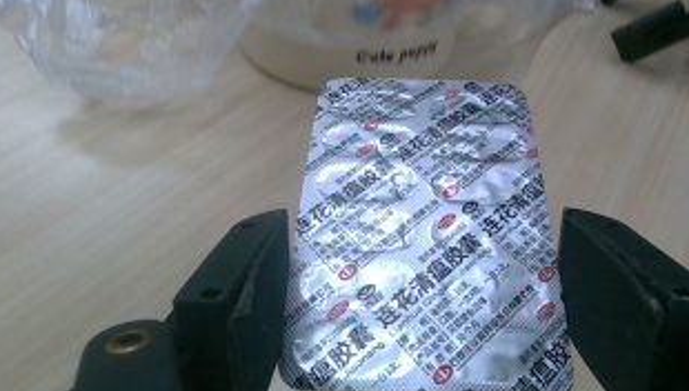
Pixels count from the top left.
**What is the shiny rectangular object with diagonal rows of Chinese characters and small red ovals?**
It is a foil blister pack of capsules.

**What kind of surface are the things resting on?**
A light wood-grain tabletop.

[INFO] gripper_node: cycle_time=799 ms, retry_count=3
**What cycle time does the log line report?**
799 ms

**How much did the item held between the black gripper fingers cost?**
I can't tell its price from the photo.

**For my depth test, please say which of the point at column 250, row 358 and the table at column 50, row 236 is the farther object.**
I think the table at column 50, row 236.

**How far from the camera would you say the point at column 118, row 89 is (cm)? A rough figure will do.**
Looks like 23 cm.

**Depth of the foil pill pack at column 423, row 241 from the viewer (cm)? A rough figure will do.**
I'd estimate 10 cm.

